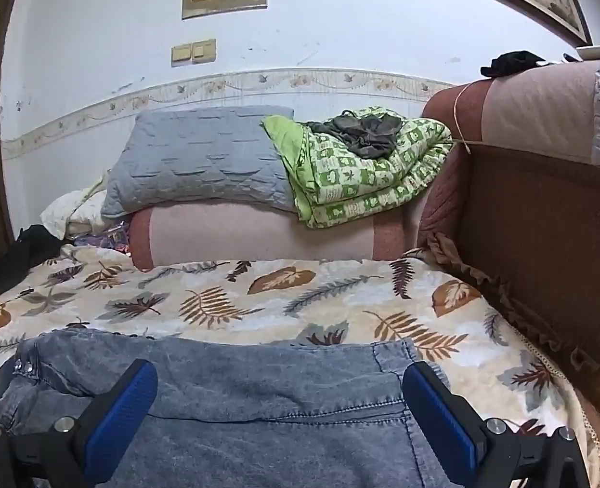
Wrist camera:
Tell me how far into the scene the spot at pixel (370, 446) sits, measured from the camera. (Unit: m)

0.247 metres

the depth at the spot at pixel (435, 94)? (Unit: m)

0.903 metres

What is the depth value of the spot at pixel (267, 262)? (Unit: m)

0.770 metres

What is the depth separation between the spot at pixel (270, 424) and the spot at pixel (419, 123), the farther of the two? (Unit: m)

0.424 metres

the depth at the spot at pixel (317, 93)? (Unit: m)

0.953 metres

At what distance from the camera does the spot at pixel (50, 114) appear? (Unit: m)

0.881 metres

